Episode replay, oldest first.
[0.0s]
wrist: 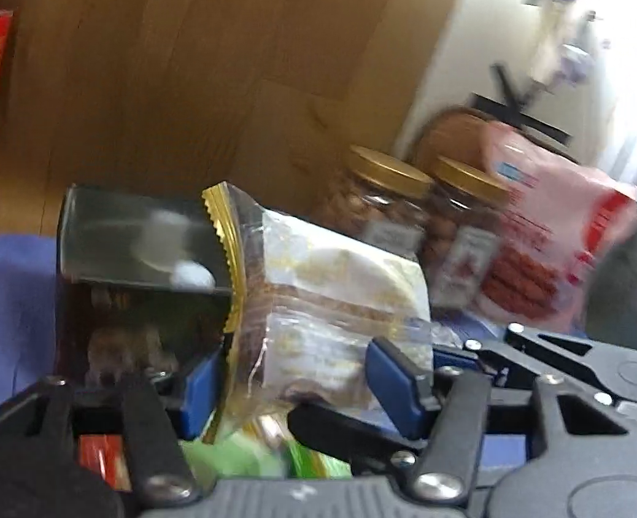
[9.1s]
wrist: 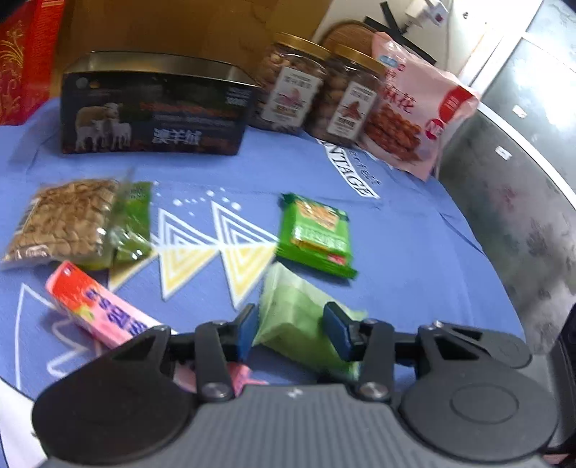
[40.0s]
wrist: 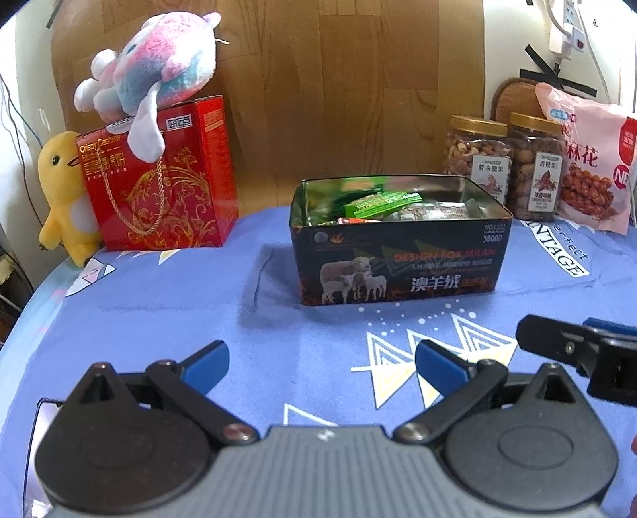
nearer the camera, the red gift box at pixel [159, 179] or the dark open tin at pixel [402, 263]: The dark open tin
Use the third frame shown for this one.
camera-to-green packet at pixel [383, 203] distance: 291 millimeters
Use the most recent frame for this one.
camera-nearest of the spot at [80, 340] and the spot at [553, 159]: The spot at [80, 340]
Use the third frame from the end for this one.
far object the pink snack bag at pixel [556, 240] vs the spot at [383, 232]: The pink snack bag at pixel [556, 240]
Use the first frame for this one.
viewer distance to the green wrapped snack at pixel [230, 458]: 221 millimeters
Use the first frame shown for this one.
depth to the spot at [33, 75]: 318 millimeters
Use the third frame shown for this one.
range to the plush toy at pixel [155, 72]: 228 millimeters
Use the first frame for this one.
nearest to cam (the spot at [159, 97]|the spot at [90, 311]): The spot at [90, 311]
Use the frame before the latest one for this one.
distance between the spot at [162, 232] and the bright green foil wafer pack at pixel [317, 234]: 123 millimeters
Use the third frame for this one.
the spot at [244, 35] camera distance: 318 millimeters
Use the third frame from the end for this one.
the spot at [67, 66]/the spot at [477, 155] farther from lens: The spot at [477, 155]
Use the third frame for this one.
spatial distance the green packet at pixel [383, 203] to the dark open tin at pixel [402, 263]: 73 millimeters
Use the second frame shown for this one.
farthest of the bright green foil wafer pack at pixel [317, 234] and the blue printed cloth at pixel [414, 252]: The blue printed cloth
